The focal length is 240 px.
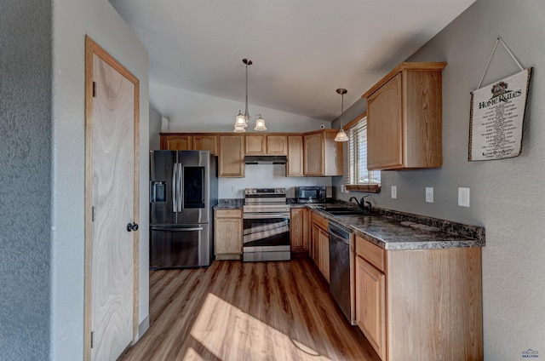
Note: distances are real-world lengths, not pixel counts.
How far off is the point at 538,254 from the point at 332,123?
3.61 metres

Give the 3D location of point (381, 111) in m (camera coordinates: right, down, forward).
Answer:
(0.94, -0.59, 2.10)

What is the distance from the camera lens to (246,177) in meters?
4.55

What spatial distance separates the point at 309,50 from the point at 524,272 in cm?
223

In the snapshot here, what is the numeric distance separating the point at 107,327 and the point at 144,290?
52 centimetres

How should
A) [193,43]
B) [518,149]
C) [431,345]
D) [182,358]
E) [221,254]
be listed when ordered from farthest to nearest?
1. [221,254]
2. [193,43]
3. [182,358]
4. [431,345]
5. [518,149]

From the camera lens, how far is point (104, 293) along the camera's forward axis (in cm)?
153

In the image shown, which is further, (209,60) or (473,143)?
(209,60)

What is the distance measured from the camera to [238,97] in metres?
4.24

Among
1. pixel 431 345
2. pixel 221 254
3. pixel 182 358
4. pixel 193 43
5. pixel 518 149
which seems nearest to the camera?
pixel 518 149

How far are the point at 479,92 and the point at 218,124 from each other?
3.83m

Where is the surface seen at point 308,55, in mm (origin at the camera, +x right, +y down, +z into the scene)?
(359, -1238, 2410)

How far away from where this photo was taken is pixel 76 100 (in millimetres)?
1271

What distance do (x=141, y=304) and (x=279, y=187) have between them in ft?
9.75

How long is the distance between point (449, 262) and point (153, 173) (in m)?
3.52

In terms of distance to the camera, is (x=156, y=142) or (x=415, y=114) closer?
(x=415, y=114)

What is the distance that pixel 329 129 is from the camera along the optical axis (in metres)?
3.97

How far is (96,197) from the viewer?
1.44 meters

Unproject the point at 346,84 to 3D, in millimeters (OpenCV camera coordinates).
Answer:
(881, -1146, 2904)

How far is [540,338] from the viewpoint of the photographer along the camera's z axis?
118cm

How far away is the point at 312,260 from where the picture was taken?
3.84 meters

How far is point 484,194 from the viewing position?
4.84 ft

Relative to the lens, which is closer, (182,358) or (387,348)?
(387,348)
